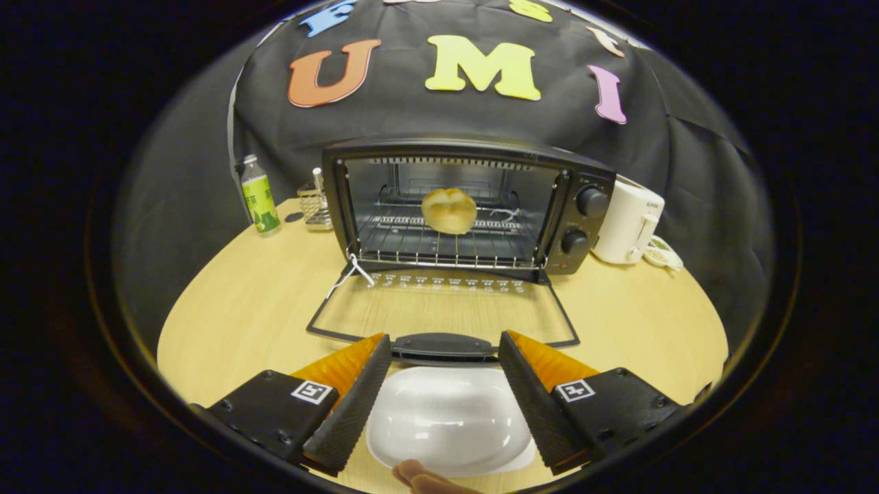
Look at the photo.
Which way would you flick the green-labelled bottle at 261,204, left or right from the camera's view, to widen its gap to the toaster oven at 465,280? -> left
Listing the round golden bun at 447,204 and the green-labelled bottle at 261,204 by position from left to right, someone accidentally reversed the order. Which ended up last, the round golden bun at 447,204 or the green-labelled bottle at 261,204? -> the green-labelled bottle
